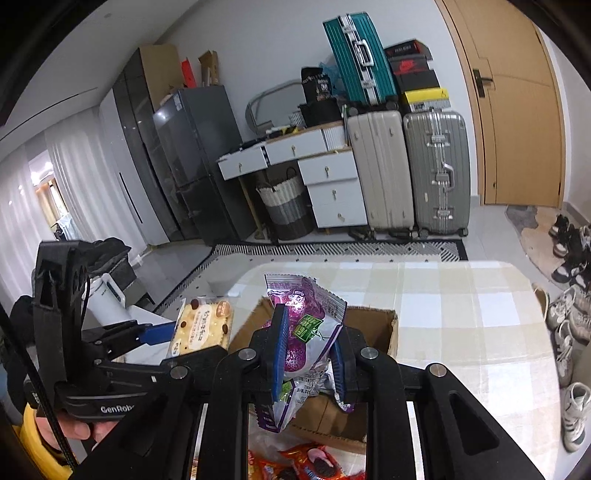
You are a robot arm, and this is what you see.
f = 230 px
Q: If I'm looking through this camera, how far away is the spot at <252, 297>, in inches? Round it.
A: Maybe 21in.
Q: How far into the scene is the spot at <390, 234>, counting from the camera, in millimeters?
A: Its depth is about 1509mm.
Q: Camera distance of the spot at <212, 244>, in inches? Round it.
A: The camera is 86in from the spot at <212, 244>.
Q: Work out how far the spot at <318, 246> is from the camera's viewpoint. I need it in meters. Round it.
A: About 1.62m.
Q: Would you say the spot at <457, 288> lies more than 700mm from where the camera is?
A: no
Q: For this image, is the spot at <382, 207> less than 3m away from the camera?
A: yes
